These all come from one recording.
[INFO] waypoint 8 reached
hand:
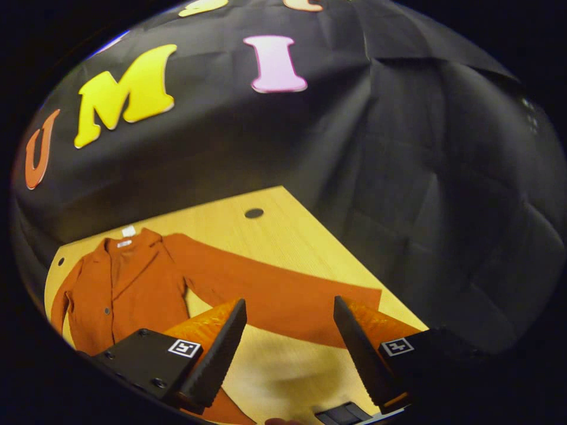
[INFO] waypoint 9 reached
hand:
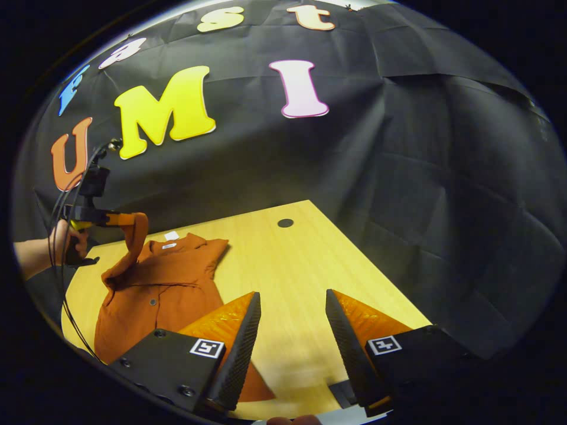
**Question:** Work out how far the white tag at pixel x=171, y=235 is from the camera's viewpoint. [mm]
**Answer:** 641

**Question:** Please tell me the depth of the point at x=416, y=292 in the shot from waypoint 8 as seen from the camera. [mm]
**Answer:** 534

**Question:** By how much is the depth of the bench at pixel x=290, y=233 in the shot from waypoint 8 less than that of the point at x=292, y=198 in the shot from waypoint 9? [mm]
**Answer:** 328

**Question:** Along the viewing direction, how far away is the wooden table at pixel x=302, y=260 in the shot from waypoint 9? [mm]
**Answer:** 450

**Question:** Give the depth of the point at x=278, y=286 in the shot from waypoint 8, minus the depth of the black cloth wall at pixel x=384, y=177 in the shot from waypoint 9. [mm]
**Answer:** -416

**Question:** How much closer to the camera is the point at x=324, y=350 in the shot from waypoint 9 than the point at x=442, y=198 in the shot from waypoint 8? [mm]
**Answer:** 208

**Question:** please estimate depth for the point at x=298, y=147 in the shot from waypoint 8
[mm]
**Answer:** 597

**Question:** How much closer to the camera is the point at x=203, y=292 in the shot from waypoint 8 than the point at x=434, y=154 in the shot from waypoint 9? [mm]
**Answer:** 179

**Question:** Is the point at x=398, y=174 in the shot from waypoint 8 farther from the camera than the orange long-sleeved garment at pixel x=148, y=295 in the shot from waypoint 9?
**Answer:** Yes.

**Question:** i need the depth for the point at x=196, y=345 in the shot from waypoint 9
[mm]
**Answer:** 61

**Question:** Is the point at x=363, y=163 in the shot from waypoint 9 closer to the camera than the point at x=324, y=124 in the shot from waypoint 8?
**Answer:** No.

